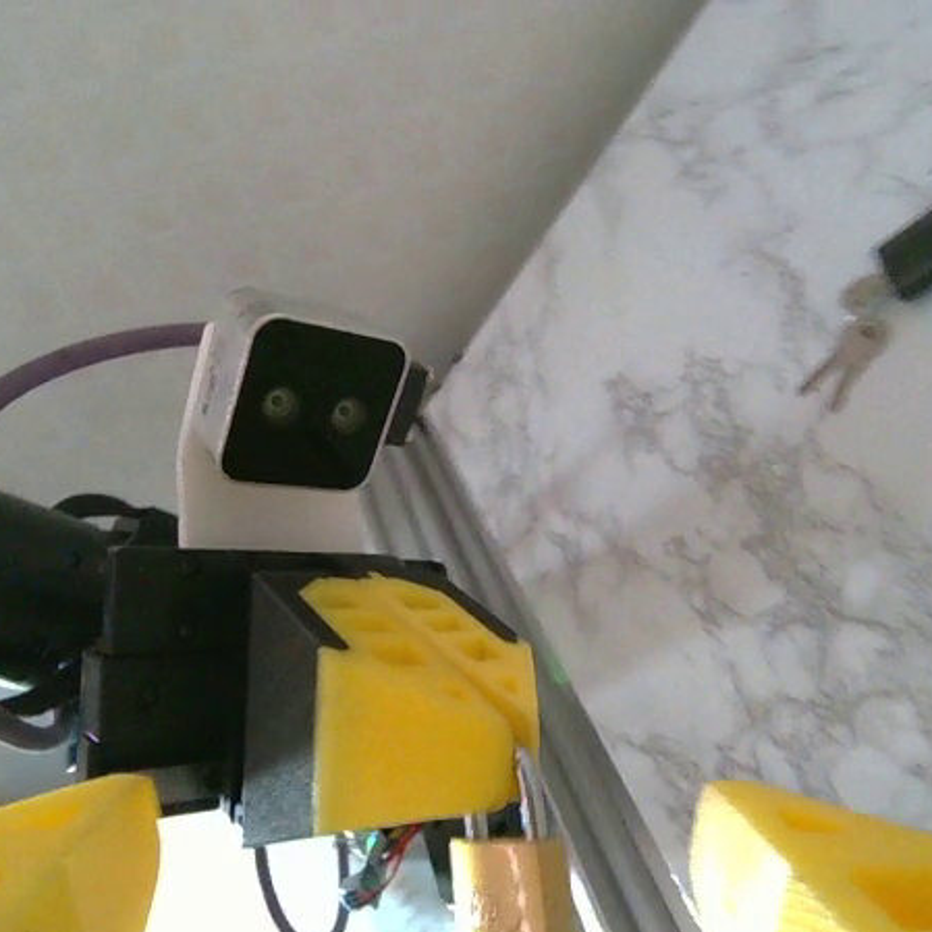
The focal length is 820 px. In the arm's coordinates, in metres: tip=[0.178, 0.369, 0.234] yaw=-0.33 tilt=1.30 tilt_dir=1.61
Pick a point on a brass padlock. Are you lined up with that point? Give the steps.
Brass padlock: at (513, 918)
Going straight down, the gripper lands: right of the image
Offset right in the image: about -0.030 m
Offset up in the image: about 0.000 m
Image right, in the arm's axes = (cos(yaw), sin(yaw)) = (cos(-0.33), sin(-0.33)) = (0.946, -0.324)
Image up, in the arm's axes = (-sin(yaw), cos(yaw)) = (0.324, 0.946)
Move = offset right * image right + offset up * image up = -0.030 * (0.946, -0.324) + 0.000 * (0.324, 0.946) = (-0.028, 0.010) m
Goal = tip + move = (0.178, 0.369) + (-0.028, 0.010) = (0.150, 0.379) m
Length of the move = sqrt((-0.028)^2 + 0.010^2) = 0.030 m
Lined up (within 0.02 m)? 0.030 >= 0.02, so no
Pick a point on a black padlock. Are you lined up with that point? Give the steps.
Black padlock: at (924, 254)
Going straight down, the gripper lands: right of the image
Offset right in the image: about 0.051 m (measured parallel to the ground, though from here the point appears left of the landing spot)
Offset up in the image: about 0.236 m
Image right, in the arm's axes = (cos(yaw), sin(yaw)) = (cos(-0.33), sin(-0.33)) = (0.946, -0.324)
Image up, in the arm's axes = (-sin(yaw), cos(yaw)) = (0.324, 0.946)
Move = offset right * image right + offset up * image up = 0.051 * (0.946, -0.324) + 0.236 * (0.324, 0.946) = (0.125, 0.207) m
Goal = tip + move = (0.178, 0.369) + (0.125, 0.207) = (0.303, 0.576) m
Length of the move = sqrt(0.125^2 + 0.207^2) = 0.242 m
Lined up (within 0.02 m)? 0.242 >= 0.02, so no
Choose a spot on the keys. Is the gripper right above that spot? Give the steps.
Keys: at (845, 355)
Going straight down, the gripper lands: right of the image
Offset right in the image: about 0.009 m (measured parallel to the ground, though from here the point appears left of the landing spot)
Offset up in the image: about 0.227 m
Image right, in the arm's axes = (cos(yaw), sin(yaw)) = (cos(-0.33), sin(-0.33)) = (0.946, -0.324)
Image up, in the arm's axes = (-sin(yaw), cos(yaw)) = (0.324, 0.946)
Move = offset right * image right + offset up * image up = 0.009 * (0.946, -0.324) + 0.227 * (0.324, 0.946) = (0.082, 0.212) m
Goal = tip + move = (0.178, 0.369) + (0.082, 0.212) = (0.260, 0.581) m
Length of the move = sqrt(0.082^2 + 0.212^2) = 0.227 m
Lined up (within 0.02 m)? 0.227 >= 0.02, so no
